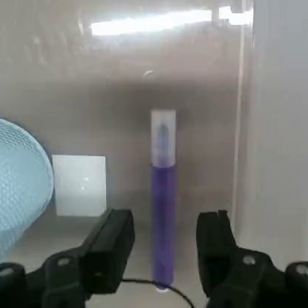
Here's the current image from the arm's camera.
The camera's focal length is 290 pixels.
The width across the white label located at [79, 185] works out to 3 cm.
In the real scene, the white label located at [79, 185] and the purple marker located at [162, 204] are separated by 6 cm, point to point.
